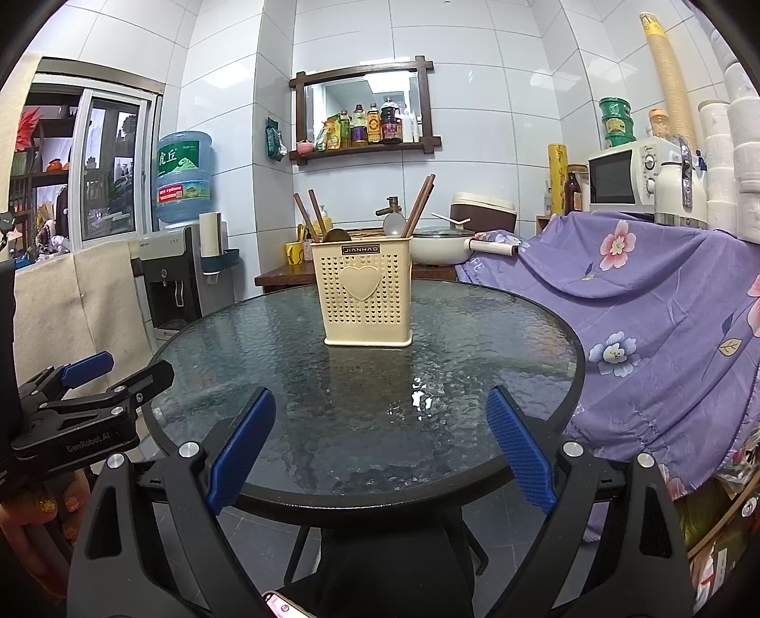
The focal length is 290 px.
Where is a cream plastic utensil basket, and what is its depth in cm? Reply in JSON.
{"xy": [362, 277], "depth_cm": 40.5}
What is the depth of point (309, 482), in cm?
19.6
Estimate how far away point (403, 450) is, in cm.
22.9
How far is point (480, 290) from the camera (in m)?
0.717
